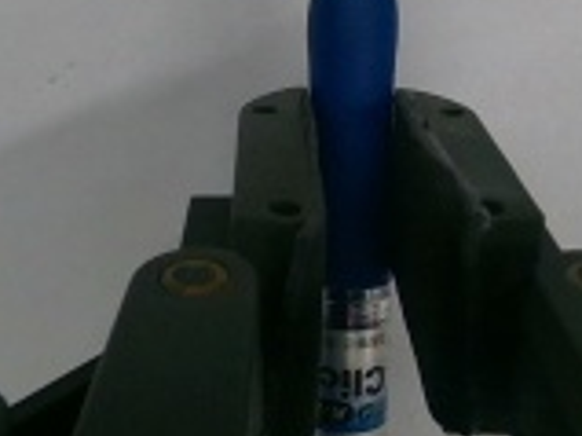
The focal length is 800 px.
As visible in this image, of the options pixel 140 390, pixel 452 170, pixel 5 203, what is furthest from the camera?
pixel 5 203

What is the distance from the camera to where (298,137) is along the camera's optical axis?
93mm

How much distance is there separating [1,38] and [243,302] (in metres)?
0.070

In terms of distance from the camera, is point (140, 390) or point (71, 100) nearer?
point (140, 390)

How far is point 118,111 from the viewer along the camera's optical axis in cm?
12.0

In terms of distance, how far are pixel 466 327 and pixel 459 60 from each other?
0.212 feet

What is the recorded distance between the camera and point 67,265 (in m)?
0.120

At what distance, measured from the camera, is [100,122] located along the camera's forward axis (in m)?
0.119

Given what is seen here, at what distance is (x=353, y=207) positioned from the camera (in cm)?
9.9

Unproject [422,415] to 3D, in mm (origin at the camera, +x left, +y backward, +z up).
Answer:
(-21, -132, -32)

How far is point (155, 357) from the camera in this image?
0.203 ft

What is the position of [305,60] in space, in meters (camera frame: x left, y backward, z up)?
(-0.002, -0.125, 0.025)

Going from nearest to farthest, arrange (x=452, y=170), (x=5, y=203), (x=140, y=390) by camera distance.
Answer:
(x=140, y=390)
(x=452, y=170)
(x=5, y=203)

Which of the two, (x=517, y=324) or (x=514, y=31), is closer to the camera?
(x=517, y=324)

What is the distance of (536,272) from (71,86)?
75 mm

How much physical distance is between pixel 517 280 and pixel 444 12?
0.219 feet

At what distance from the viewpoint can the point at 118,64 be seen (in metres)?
0.119

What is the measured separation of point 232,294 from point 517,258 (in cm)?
2.7

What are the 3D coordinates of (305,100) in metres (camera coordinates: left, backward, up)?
(-0.002, -0.102, 0.015)

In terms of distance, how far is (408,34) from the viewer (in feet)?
0.422

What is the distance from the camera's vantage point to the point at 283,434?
80mm

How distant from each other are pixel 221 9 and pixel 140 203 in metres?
0.032
